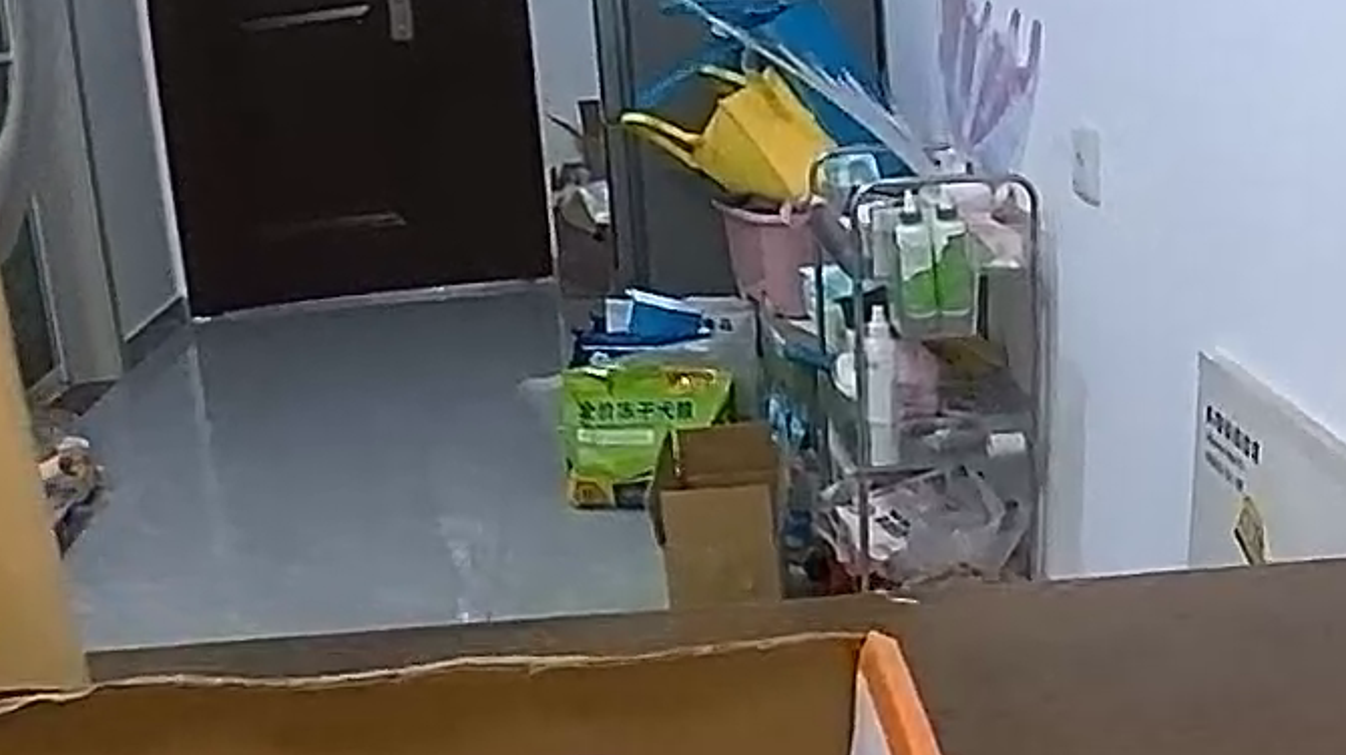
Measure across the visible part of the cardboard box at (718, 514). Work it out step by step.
Real span: about 16.8 cm
Opposite edges: (654, 521), (776, 508)
Apparent span = sqrt((776 - 654)^2 + (521 - 508)^2) = 123 px
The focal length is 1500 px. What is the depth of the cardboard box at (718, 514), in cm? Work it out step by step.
Distance = focal length * real span / apparent span = 1500 * 16.8 / 123 = 204.9 cm
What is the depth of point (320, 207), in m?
4.389
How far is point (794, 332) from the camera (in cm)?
236.8
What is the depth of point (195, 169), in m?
4.350
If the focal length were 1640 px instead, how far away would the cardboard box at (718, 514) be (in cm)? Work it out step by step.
Distance = focal length * real span / apparent span = 1640 * 16.8 / 123 = 224.0 cm
